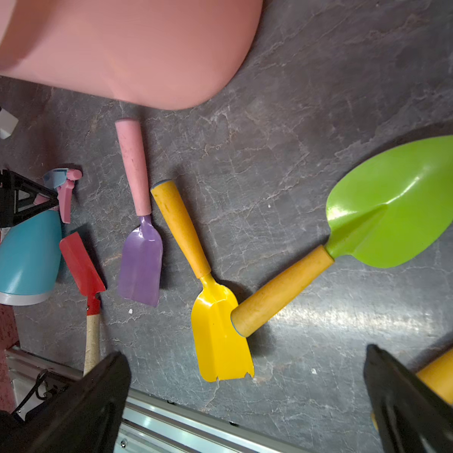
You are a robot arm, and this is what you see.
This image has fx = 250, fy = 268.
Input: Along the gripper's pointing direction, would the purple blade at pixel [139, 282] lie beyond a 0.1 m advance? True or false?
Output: True.
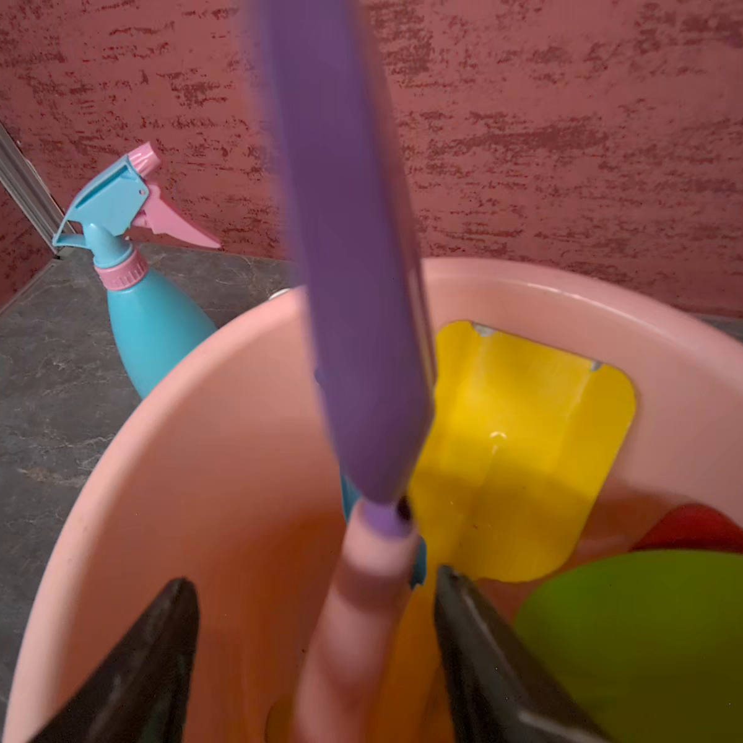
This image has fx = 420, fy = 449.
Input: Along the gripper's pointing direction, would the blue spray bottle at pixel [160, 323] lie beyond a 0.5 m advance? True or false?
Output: False.
